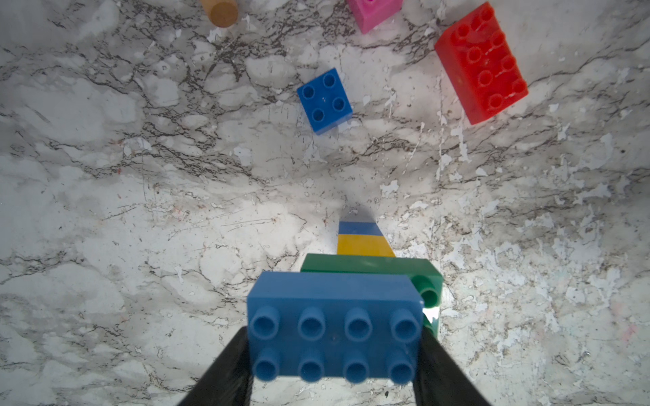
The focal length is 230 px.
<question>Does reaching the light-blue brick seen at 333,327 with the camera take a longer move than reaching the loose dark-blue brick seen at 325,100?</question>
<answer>no</answer>
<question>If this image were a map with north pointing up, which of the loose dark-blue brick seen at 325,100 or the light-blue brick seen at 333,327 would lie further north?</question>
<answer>the loose dark-blue brick</answer>
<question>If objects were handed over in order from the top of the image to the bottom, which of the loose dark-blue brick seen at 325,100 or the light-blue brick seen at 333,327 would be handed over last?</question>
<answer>the light-blue brick</answer>
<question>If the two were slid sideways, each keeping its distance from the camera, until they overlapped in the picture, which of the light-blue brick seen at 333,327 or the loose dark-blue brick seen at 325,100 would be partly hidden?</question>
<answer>the loose dark-blue brick</answer>
